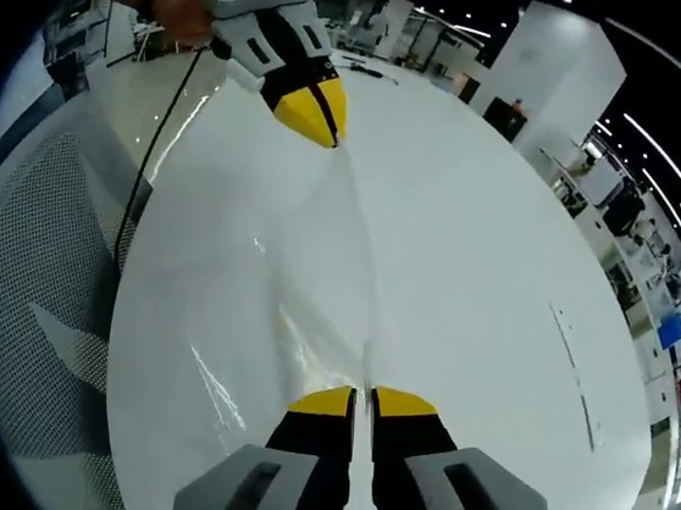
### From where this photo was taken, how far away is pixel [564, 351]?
10.8 in.

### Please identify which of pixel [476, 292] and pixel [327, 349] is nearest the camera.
Pixel [327, 349].

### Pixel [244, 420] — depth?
5.9 in.

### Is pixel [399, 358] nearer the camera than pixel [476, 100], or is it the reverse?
Pixel [399, 358].

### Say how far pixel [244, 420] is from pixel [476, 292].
11.5 in.

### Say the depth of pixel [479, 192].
18.7 in.

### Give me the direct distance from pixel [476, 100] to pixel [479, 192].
110.2 in.

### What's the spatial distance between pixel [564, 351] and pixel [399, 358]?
12.4 in.

